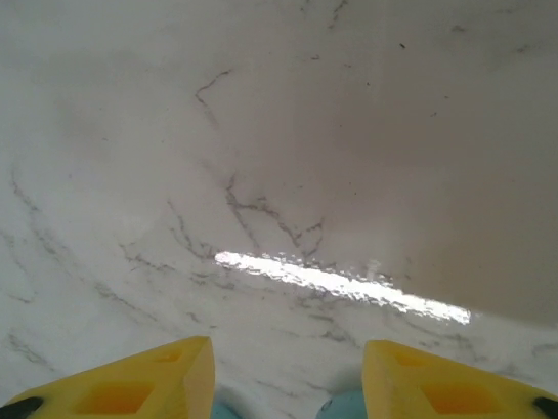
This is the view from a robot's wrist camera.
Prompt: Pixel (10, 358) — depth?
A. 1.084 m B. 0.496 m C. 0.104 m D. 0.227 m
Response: D

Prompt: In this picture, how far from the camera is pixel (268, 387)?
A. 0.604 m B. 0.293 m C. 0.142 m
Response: C

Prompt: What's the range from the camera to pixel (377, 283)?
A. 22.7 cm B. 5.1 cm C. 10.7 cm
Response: C

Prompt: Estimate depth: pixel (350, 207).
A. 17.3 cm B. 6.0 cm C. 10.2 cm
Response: C

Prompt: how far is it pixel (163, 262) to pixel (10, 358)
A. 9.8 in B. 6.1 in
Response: B

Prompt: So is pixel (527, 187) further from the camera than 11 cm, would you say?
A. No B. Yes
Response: A

